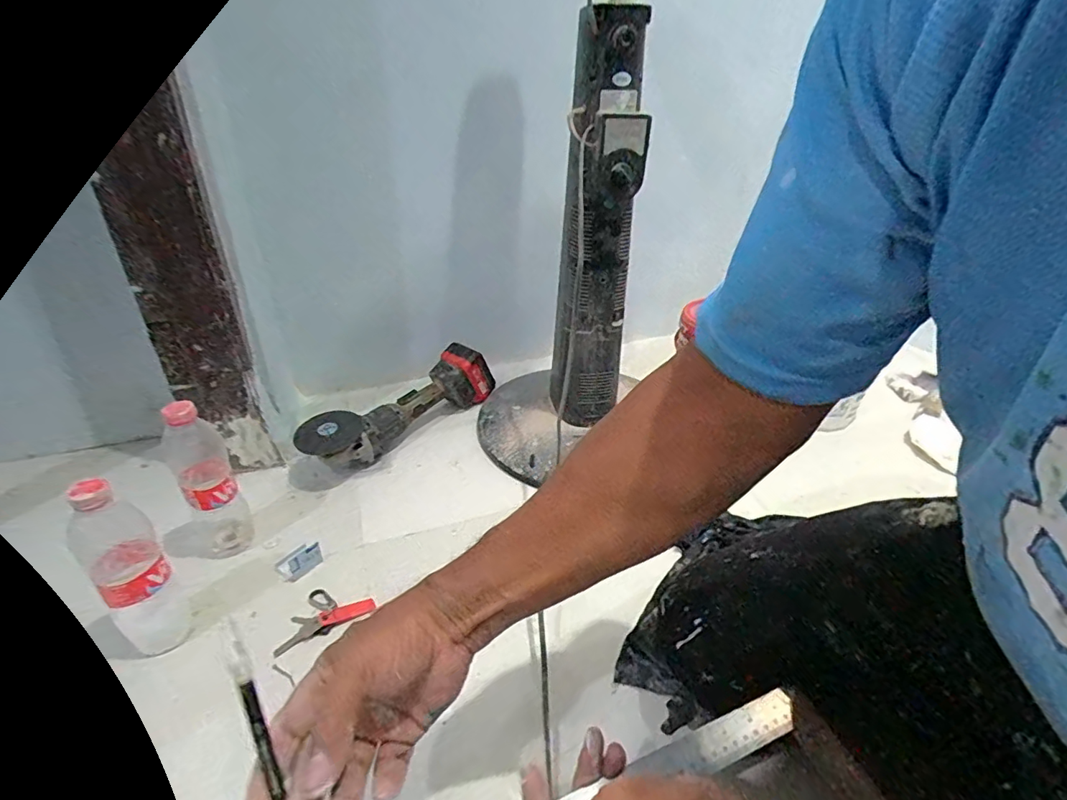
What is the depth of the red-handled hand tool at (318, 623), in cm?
61.9
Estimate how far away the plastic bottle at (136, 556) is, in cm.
52.9
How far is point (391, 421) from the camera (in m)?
0.849
